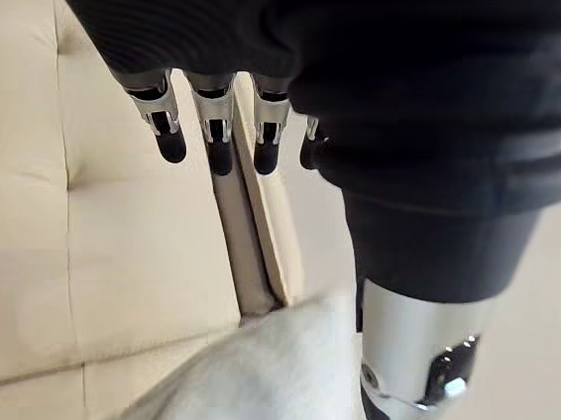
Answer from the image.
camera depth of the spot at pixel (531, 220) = 5.4 centimeters
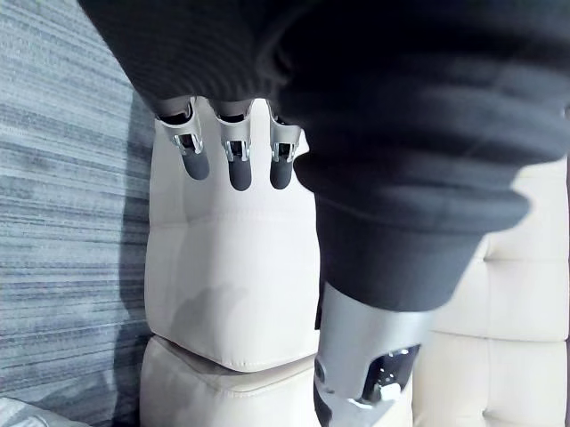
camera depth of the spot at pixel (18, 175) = 43.8 centimeters
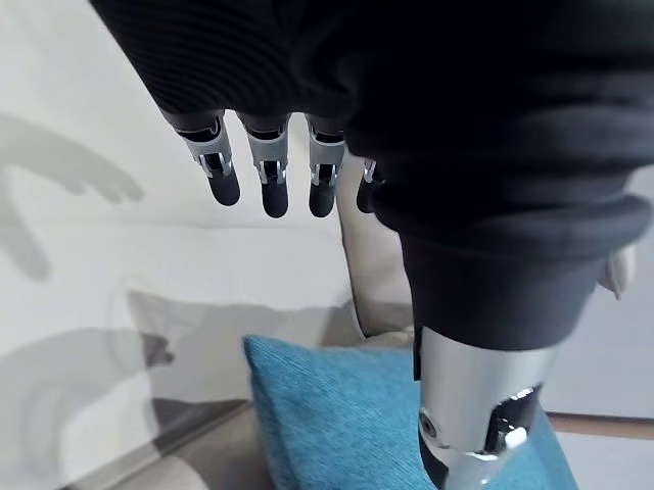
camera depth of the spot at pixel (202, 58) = 6.9 centimeters
